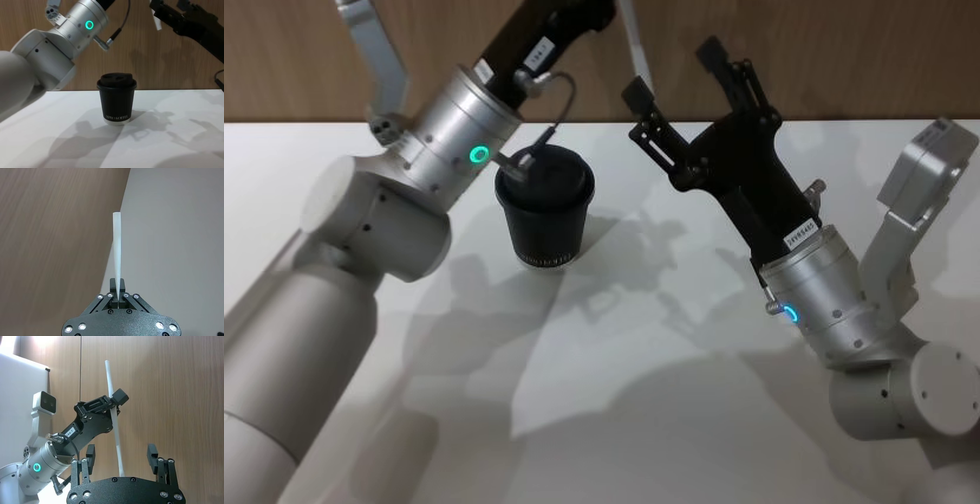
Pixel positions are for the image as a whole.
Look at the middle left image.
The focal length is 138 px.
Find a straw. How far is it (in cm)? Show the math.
Location: (117, 249)
Opposite edges: (116, 212), (118, 297)
Apparent size = √((118 − 116)² + (297 − 212)²) = 85 px
Physical size ≈ 9.7 cm
Distance from the camera = focal length × physical size / apparent size = 138 × 9.7 / 85 = 15.7 cm
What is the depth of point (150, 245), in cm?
57.1
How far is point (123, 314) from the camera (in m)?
0.12
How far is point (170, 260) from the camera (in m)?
0.51
